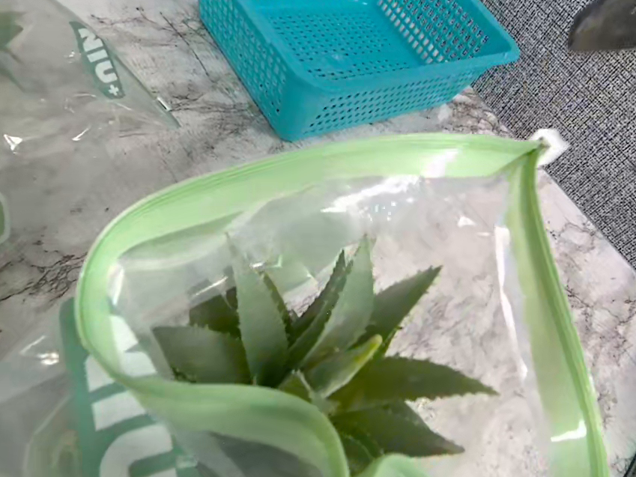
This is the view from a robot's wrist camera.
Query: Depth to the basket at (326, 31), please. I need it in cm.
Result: ~64.4 centimetres.
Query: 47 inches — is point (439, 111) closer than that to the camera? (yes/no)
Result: Yes.
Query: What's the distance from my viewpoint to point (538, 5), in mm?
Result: ~698 millimetres.
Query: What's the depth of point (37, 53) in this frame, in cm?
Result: ~38.3 centimetres.
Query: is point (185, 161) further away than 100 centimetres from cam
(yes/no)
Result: No.
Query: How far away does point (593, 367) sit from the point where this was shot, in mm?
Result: ~520 millimetres.
